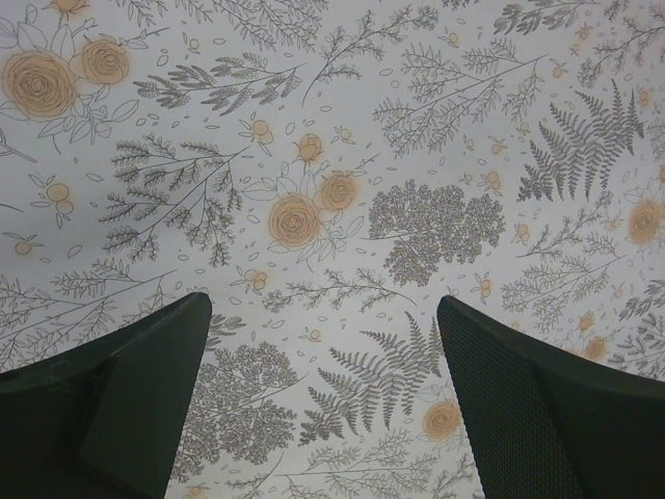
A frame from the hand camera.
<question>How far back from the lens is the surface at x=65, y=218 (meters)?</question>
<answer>0.264</answer>
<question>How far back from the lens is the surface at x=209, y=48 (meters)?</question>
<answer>0.271</answer>
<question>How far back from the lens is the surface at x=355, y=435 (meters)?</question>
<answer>0.359</answer>
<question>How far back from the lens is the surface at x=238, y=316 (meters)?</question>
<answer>0.309</answer>
